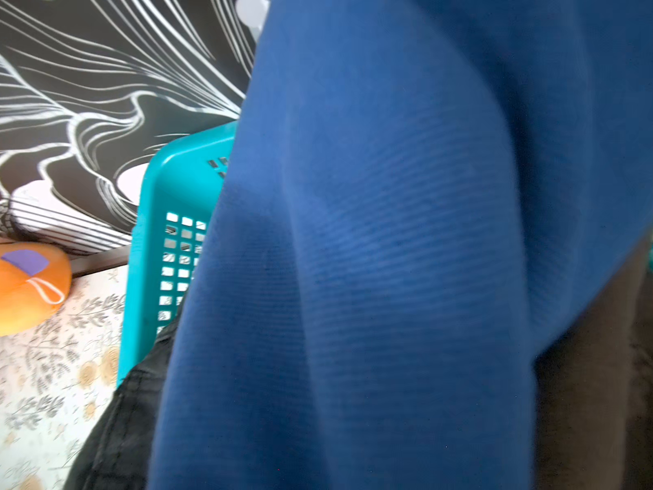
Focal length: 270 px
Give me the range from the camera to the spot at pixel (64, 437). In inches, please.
12.4
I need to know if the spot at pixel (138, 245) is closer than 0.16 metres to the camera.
nope
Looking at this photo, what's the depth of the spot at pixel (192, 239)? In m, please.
0.241
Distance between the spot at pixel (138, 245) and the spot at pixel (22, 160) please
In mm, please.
123
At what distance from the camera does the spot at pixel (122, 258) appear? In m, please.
0.374
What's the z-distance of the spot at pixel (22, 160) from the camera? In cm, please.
21.8
